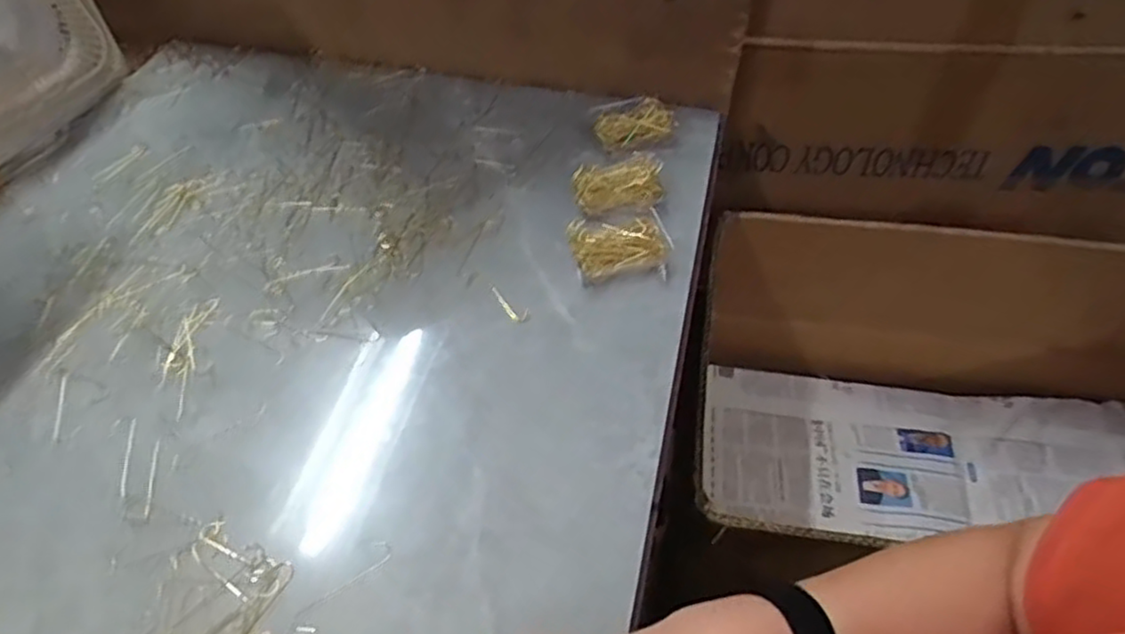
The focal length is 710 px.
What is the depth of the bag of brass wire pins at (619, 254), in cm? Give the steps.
Edge pixels: (570, 248), (671, 249)
True span ~ 7.9 cm
Span in pixels = sqrt((671 - 570)**2 + (249 - 248)**2) = 101 px
Depth = focal length * true span / span in pixels = 710 * 7.9 / 101 = 55.5 cm
